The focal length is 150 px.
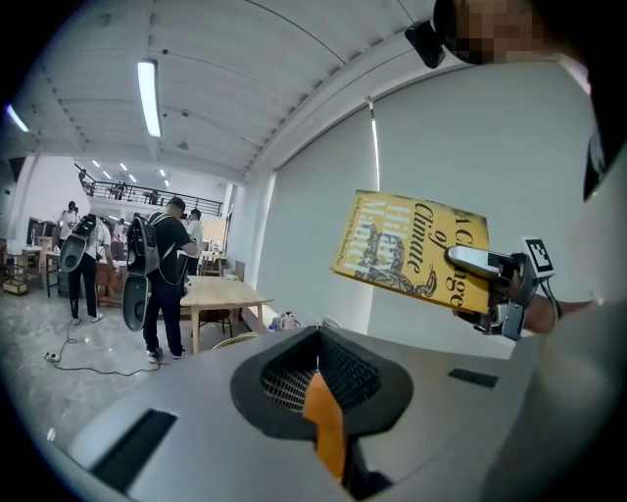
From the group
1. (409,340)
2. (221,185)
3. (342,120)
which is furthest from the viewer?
(221,185)

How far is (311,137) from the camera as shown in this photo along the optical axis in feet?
4.785

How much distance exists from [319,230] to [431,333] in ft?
3.549

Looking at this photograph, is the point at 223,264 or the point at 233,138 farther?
the point at 223,264

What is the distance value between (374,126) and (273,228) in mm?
1592

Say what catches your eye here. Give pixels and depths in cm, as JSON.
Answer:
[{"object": "book", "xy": [412, 251], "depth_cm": 20.3}]

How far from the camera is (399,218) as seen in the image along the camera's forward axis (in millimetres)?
226

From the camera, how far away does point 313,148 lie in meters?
1.478

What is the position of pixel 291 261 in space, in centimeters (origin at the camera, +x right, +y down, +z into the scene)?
(-26.8, 9.4, 155.1)

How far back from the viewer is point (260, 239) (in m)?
2.073

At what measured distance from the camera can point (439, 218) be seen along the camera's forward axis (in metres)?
0.207

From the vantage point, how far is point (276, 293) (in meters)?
1.718

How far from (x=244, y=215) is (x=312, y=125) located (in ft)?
6.226

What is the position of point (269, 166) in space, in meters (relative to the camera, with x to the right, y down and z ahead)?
(-0.752, -1.384, 2.127)

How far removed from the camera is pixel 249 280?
80.73 inches

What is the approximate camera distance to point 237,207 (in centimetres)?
314.8

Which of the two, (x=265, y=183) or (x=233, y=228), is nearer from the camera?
(x=265, y=183)

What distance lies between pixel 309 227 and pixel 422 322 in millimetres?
1150
